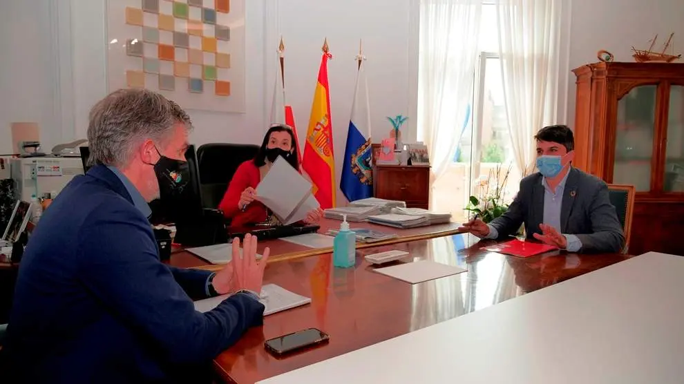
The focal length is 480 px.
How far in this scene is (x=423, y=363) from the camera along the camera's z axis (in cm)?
92

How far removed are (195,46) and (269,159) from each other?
145cm

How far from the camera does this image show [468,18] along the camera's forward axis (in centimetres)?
464

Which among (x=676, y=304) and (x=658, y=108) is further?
(x=658, y=108)

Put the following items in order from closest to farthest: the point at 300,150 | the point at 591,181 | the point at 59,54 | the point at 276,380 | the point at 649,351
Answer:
the point at 276,380 < the point at 649,351 < the point at 591,181 < the point at 59,54 < the point at 300,150

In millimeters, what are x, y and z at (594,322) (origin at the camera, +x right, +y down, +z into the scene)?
(607, 315, 1149)

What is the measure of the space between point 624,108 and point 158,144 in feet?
14.7

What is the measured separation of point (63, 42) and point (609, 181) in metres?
4.61

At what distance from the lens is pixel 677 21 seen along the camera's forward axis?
4855mm

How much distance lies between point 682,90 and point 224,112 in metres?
4.11

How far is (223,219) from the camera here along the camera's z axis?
2000 mm

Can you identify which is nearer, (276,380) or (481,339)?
(276,380)

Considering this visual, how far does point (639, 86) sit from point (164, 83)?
412 centimetres

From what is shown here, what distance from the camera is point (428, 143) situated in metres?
4.72

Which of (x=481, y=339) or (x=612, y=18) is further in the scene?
(x=612, y=18)

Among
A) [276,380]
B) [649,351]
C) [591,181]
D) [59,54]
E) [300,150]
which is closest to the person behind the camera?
[276,380]

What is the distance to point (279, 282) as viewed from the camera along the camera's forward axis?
1.44m

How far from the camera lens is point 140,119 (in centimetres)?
107

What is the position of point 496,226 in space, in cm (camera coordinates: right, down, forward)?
(73, 16, 225)

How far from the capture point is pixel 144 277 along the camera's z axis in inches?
35.3

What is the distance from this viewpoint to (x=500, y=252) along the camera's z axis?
75.3 inches

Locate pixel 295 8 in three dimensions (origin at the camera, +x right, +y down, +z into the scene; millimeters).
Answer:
(-406, -1596, 4160)

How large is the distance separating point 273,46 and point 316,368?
359cm
